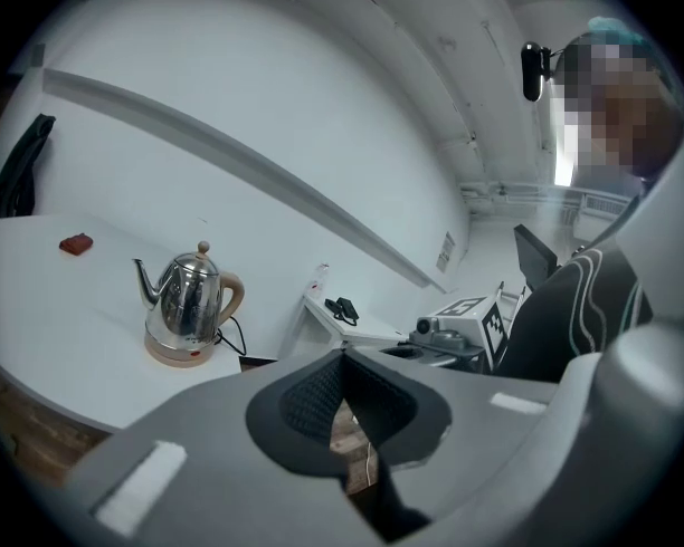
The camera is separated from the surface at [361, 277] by 1.6 m.
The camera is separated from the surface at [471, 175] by 1.9 m.
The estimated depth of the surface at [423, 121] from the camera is 1.4 m.
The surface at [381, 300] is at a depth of 1.9 m.
